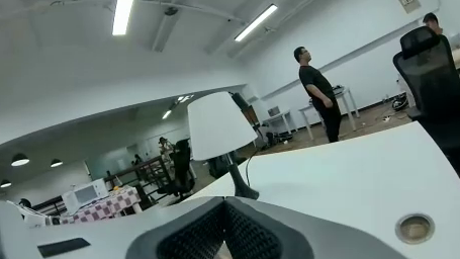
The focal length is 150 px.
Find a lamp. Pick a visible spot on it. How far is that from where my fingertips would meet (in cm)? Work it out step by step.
Where the fingertips would meet: at (216, 194), depth ≈ 10.7 cm
Lamp: at (223, 133), depth ≈ 40.5 cm
Ahead = object depth - fingertip depth = 40.5 - 10.7 = 29.8 cm
Right of the fingertips ≈ 0.2 cm
Down from the fingertips ≈ -2.5 cm
Straight-line distance = sqrt(ahead^2 + right^2 + down^2) = sqrt(29.8^2 + 0.2^2 + (-2.5)^2) = 29.9 cm
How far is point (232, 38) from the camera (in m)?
4.132
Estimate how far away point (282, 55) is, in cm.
420.2
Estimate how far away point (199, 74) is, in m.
4.085
